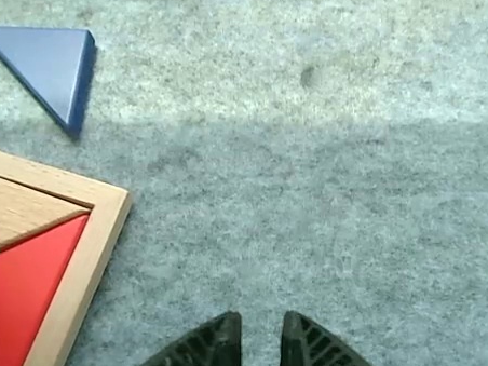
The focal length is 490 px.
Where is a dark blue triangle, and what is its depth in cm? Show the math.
Location: (52, 61)
Edges: (24, 85), (84, 30)
Size in pixels = √((84 − 24)² + (85 − 30)²) = 81 px
Actual size ≈ 3.3 cm
Depth = focal length × actual size / size in pixels = 490 × 3.3 / 81 = 20.0 cm
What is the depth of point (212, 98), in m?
0.202
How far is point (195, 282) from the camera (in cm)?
17.7
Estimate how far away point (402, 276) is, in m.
0.178
